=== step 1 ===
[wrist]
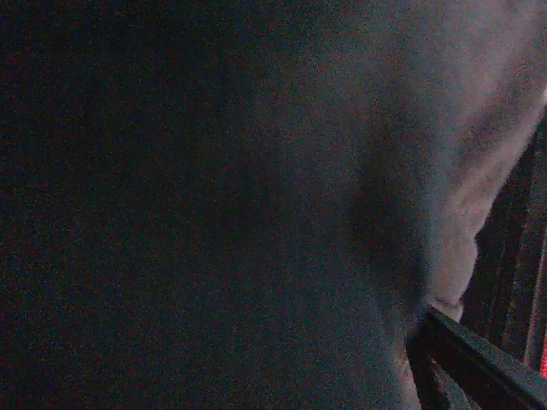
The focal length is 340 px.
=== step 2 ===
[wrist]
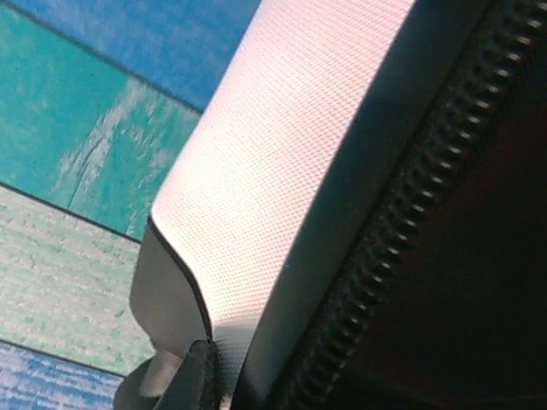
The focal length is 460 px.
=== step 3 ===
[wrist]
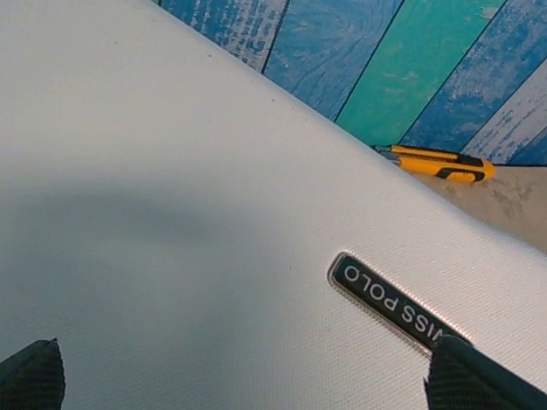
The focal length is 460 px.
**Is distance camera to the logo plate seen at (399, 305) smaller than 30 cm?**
Yes.

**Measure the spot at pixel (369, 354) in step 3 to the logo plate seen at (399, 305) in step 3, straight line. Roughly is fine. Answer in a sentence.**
distance from the spot at pixel (369, 354) in step 3 to the logo plate seen at (399, 305) in step 3 is roughly 2 cm

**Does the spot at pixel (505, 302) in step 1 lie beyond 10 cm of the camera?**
Yes.

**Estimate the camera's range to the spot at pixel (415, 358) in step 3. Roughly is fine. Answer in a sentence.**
The image puts the spot at pixel (415, 358) in step 3 at a depth of 15 cm.

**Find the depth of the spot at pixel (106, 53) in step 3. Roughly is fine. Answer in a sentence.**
Relative to the camera, the spot at pixel (106, 53) in step 3 sits at a depth of 19 cm.

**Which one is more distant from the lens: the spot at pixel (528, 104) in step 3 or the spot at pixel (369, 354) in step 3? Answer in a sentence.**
Between the spot at pixel (528, 104) in step 3 and the spot at pixel (369, 354) in step 3, the more distant from the lens is the spot at pixel (528, 104) in step 3.

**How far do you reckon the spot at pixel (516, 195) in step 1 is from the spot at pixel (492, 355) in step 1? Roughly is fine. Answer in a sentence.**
A straight line from the spot at pixel (516, 195) in step 1 to the spot at pixel (492, 355) in step 1 would be 13 cm long.

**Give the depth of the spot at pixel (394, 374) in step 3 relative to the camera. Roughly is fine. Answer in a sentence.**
The camera sees the spot at pixel (394, 374) in step 3 at a depth of 14 cm.

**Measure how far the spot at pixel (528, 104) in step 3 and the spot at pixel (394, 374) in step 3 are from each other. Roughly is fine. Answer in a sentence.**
The distance separating the spot at pixel (528, 104) in step 3 and the spot at pixel (394, 374) in step 3 is roughly 48 cm.

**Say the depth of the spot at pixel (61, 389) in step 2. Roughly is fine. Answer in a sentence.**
The distance between the lens and the spot at pixel (61, 389) in step 2 is 27 cm.

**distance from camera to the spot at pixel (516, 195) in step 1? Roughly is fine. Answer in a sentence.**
Relative to the camera, the spot at pixel (516, 195) in step 1 sits at a depth of 17 cm.

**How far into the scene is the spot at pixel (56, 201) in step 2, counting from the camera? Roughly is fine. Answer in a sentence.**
From where the picture was taken, the spot at pixel (56, 201) in step 2 is about 24 cm away.

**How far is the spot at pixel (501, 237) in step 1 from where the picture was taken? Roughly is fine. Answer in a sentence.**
The spot at pixel (501, 237) in step 1 has a depth from the camera of 16 cm.

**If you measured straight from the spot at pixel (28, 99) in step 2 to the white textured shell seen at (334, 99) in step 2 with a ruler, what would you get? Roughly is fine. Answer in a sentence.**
From the spot at pixel (28, 99) in step 2 to the white textured shell seen at (334, 99) in step 2 it is 20 cm.

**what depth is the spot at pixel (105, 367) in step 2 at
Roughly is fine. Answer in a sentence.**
The distance from the camera to the spot at pixel (105, 367) in step 2 is 27 cm.

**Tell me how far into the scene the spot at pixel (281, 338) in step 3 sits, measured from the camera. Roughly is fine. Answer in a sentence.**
The camera's distance to the spot at pixel (281, 338) in step 3 comes out to 14 cm.

